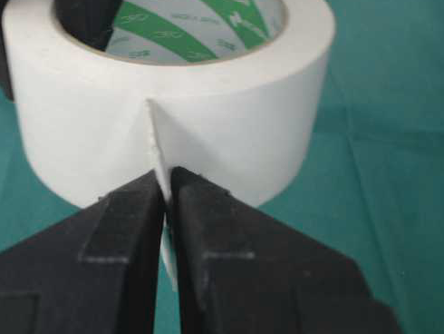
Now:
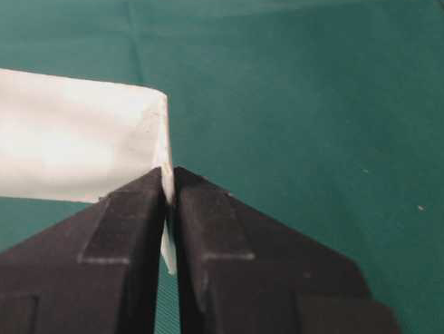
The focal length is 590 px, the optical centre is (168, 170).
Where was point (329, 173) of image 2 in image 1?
out of view
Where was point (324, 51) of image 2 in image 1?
out of view
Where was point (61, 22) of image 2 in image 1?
hidden
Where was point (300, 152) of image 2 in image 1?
out of view
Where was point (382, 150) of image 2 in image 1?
out of view
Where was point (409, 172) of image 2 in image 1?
out of view
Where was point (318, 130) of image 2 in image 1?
out of view
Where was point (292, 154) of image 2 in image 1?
out of view
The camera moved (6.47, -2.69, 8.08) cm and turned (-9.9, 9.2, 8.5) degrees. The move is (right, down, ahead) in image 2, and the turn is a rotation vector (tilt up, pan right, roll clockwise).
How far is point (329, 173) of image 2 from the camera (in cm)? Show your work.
Same point in image 1: out of view, so can't triangulate
Estimated depth: about 27.2 cm
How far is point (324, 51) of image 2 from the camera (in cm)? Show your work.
Same point in image 1: out of view, so can't triangulate
Estimated depth: about 31.9 cm
